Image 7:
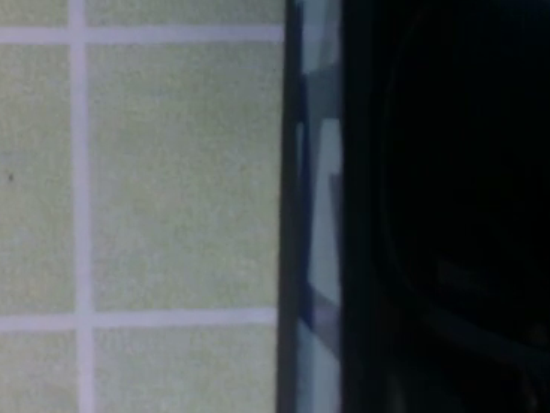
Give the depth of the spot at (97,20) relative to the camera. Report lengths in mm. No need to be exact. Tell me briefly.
Maybe 147mm.
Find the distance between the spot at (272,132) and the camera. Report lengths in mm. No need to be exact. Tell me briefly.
153mm from the camera.
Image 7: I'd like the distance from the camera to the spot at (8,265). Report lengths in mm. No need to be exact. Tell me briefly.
148mm, roughly.
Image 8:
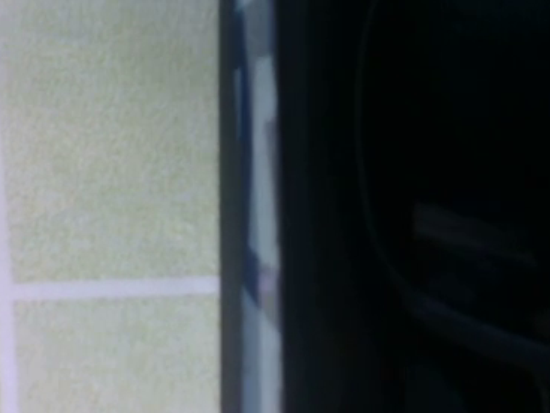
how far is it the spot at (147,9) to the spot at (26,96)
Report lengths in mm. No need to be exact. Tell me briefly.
Looks like 22mm.
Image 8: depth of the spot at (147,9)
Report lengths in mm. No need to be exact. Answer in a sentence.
I'd estimate 132mm.
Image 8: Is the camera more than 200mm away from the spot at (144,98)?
no
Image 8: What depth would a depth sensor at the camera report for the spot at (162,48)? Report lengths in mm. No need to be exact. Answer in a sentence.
I'd say 133mm.
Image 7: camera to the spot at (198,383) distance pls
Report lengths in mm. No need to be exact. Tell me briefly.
154mm, roughly.
